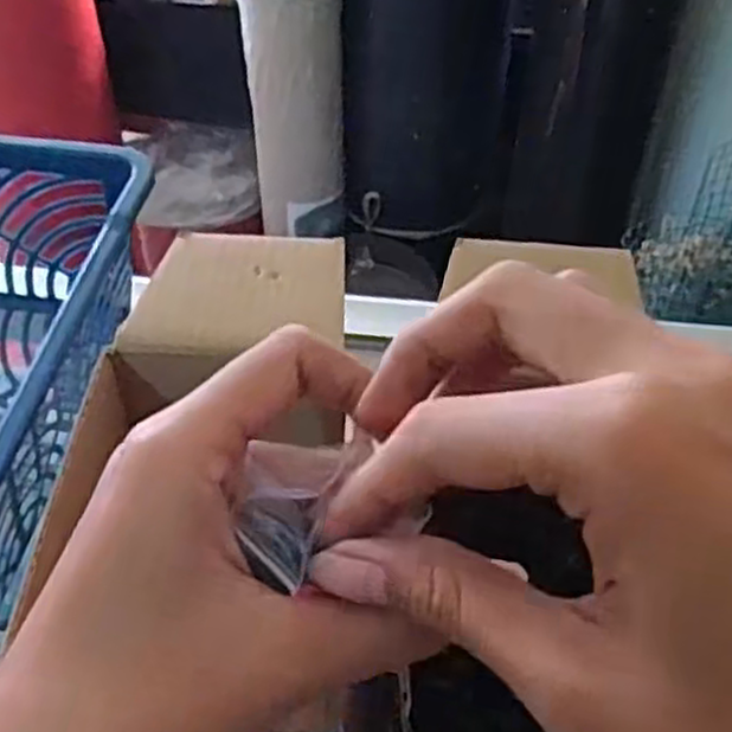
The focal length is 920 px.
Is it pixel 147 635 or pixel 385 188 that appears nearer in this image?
pixel 147 635

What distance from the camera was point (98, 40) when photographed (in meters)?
1.36

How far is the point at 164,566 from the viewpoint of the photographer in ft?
0.59

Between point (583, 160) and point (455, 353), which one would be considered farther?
point (583, 160)

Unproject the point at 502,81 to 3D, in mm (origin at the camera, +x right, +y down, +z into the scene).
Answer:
(187, -390, 1242)

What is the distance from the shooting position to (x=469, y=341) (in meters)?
0.18

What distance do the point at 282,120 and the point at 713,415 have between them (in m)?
1.07

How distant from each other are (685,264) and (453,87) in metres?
0.55

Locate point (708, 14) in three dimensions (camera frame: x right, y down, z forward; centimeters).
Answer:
(41.3, -42.4, 109.3)

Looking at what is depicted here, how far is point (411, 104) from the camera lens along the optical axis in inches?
46.50

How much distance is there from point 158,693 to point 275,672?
0.02 metres

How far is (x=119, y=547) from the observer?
0.588ft

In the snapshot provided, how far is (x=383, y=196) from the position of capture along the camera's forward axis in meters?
1.25

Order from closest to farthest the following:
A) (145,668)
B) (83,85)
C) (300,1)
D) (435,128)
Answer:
1. (145,668)
2. (300,1)
3. (435,128)
4. (83,85)

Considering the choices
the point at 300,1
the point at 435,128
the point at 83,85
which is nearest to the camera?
the point at 300,1

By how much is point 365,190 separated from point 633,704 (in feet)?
3.79

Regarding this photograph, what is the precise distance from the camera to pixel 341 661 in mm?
181

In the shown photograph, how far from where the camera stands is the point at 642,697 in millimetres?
138

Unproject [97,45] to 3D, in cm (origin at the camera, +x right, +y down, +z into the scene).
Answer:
(-40.6, -48.5, 136.6)

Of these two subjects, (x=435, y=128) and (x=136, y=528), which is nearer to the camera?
(x=136, y=528)

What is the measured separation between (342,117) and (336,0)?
0.17 m

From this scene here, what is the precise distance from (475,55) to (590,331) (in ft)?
3.48

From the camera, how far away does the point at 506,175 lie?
1.32 m
